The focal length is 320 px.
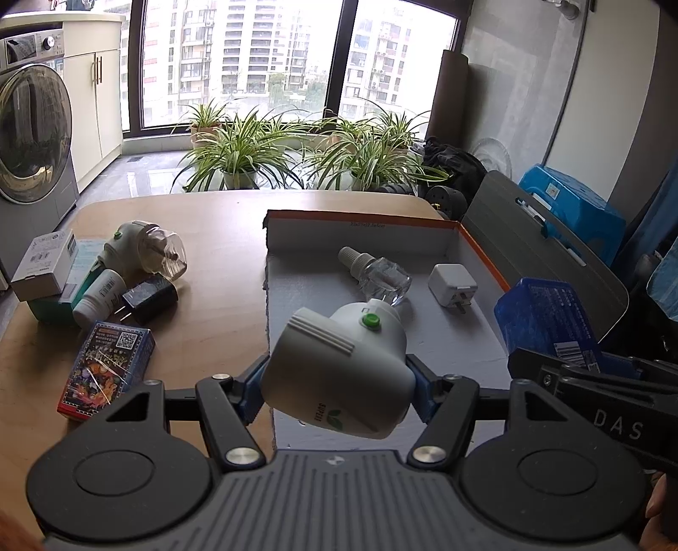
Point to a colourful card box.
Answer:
(106, 368)

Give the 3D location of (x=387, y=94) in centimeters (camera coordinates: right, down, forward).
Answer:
(29.7, -118.6, 164.1)

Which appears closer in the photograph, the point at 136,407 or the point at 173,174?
the point at 136,407

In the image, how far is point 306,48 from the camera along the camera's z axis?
1.387 m

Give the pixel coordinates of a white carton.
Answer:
(44, 263)

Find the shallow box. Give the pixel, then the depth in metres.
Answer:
[381, 231], 0.347 metres

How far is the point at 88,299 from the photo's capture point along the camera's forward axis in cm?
21.1

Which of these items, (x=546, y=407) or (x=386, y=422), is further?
(x=386, y=422)

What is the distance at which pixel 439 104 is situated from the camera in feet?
4.705

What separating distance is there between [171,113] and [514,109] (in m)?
1.857

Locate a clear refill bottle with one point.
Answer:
(376, 273)

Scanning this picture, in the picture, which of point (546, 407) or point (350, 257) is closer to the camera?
point (546, 407)

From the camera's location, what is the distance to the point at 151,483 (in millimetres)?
46

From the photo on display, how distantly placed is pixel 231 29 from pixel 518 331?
6.277 ft

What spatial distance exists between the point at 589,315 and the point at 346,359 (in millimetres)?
693

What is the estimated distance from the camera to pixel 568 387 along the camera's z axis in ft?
0.292

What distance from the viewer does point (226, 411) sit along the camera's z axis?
0.079 meters

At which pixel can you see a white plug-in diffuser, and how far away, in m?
[339, 373], 0.109 m

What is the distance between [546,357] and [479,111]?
1741mm

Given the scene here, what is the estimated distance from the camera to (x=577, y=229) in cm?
59.7

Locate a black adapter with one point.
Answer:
(148, 299)

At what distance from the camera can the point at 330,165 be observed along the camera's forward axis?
1.093 meters

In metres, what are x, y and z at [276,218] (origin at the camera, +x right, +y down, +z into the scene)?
(-0.063, -0.074, 0.318)
